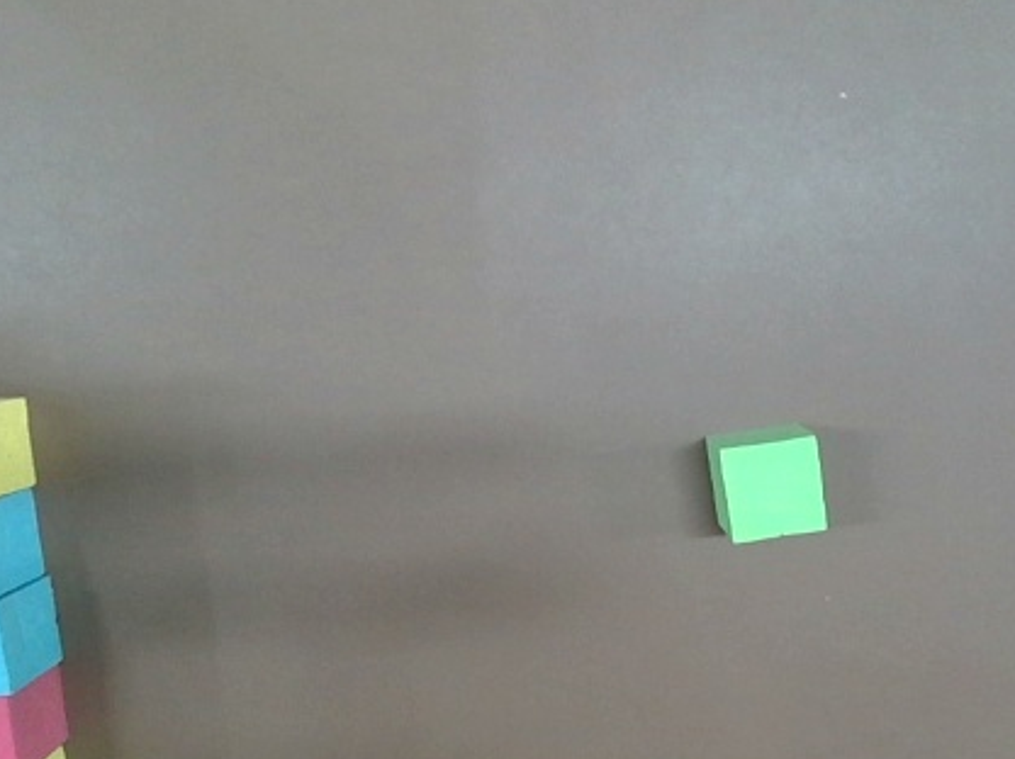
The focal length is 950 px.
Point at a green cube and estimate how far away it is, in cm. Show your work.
Location: (765, 473)
Edge pixels: (713, 491), (821, 476)
Apparent span = sqrt((821 - 713)^2 + (491 - 476)^2) = 109 px
Real span ≈ 6.6 cm
Distance = focal length * real span / apparent span = 950 * 6.6 / 109 = 57.5 cm
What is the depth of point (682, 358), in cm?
61.1
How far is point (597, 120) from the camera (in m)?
0.584
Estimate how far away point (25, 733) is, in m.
0.608
